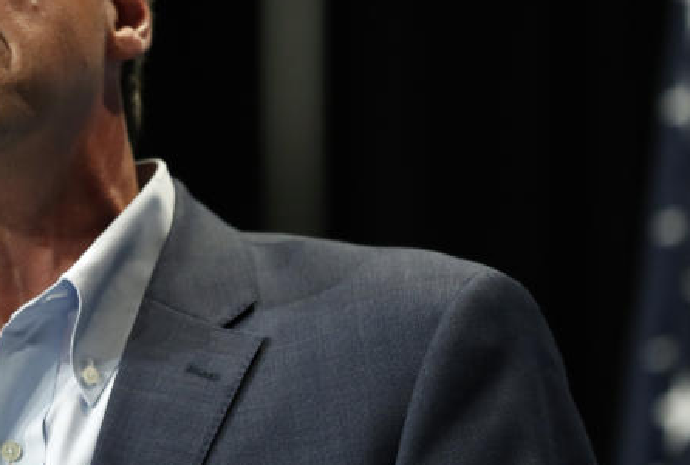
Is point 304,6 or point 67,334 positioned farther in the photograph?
point 304,6

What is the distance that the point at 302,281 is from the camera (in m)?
3.40

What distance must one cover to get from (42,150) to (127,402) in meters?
0.41

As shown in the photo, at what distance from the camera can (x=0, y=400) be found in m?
3.28

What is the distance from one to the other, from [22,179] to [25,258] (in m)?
0.13

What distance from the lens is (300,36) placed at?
738 cm

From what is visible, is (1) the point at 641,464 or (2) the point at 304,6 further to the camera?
(2) the point at 304,6

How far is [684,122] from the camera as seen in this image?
618cm

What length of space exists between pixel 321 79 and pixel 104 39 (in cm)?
364

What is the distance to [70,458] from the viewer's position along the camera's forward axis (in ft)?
10.4

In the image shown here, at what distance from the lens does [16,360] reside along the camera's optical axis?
331 cm

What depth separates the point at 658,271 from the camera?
607 cm

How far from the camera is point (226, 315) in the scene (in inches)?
131

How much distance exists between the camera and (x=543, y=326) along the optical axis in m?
3.15

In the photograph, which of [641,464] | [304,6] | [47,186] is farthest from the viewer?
[304,6]

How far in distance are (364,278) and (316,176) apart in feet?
13.3

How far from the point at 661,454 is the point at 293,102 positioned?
1.74 meters

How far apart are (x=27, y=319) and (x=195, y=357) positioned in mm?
207

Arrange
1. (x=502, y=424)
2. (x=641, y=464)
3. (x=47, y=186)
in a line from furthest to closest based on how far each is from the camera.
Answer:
1. (x=641, y=464)
2. (x=47, y=186)
3. (x=502, y=424)

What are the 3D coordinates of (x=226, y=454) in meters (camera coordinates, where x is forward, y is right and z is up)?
(3.03, -0.12, -0.22)

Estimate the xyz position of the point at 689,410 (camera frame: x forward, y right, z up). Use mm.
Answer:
(5861, 643, -332)

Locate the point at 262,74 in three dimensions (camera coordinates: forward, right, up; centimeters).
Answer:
(730, -19, 37)
